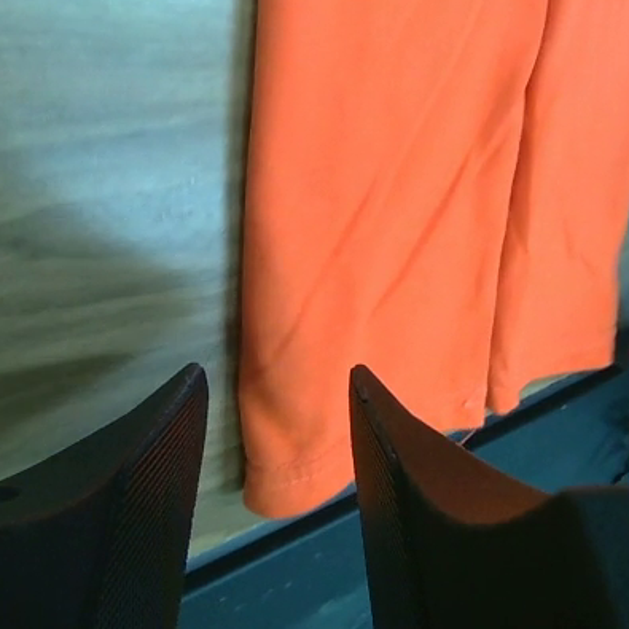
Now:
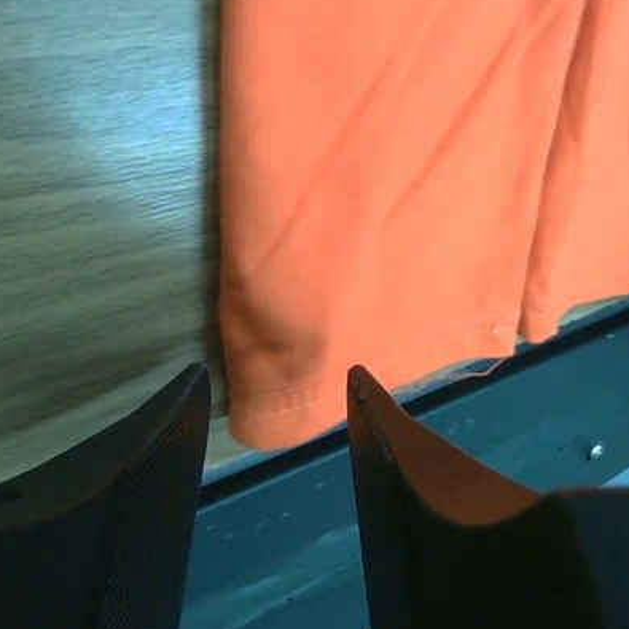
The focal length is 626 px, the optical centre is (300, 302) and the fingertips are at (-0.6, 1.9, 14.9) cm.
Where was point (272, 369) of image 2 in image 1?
[283, 444]
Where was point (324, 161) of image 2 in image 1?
[324, 267]
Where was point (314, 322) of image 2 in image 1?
[318, 402]
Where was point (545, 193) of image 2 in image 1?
[500, 286]
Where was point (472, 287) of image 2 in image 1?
[445, 367]
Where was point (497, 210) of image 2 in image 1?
[462, 302]
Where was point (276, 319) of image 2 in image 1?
[287, 401]
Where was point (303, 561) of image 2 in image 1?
out of view
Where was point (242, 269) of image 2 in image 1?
[260, 360]
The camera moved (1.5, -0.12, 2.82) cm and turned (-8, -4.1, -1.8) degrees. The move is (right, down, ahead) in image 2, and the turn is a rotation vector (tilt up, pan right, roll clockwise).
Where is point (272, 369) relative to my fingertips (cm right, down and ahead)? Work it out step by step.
Match in image 1: (283, 444)
Lens distortion: small
With the camera's turn undone = (283, 444) rotated by (8, 4.1, 1.8) degrees = (325, 354)
Shift in x = 325 - 272 = 53 px
Pixels from centre = 325 - 300 = 25 px
Depth = (focal length * move right - pixels from centre * move ahead) / shift = (626 * 1.5 - 25 * 2.82) / 53 = (939 - 70.5) / 53 = 868.5 / 53 = 16.4 cm
Right of the camera = (x - centre x) * depth / focal length = (272 - 300) * 16.4 / 626 = -0.7 cm
Down from the camera = (y - centre y) * depth / focal length = (369 - 302) * 16.4 / 626 = 1.8 cm
From the fingertips = (right, down, depth) - fingertips = (-0.7, 1.8, 16.4) - (-0.6, 1.9, 14.9) = (-0.1, -0.1, 1.5) cm
If I closed now, would that point be between the fingertips? maybe
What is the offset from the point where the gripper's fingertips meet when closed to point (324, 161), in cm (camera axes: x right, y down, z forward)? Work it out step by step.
Match in image 1: (324, 267)
Lens distortion: small
With the camera's turn undone = (324, 267) rotated by (8, 4.1, 1.8) degrees = (372, 179)
Shift in x = 372 - 324 = 48 px
Pixels from centre = 372 - 300 = 72 px
Depth = (focal length * move right - pixels from centre * move ahead) / shift = (626 * 1.5 - 72 * 2.82) / 48 = (939 - 203.04) / 48 = 735.96 / 48 = 15.3 cm
Right of the camera = (x - centre x) * depth / focal length = (324 - 300) * 15.3 / 626 = 0.6 cm
Down from the camera = (y - centre y) * depth / focal length = (161 - 302) * 15.3 / 626 = -3.4 cm
From the fingertips = (right, down, depth) - fingertips = (0.6, -3.4, 15.3) - (-0.6, 1.9, 14.9) = (1.2, -5.3, 0.4) cm
If I closed now, would that point be between the fingertips? no
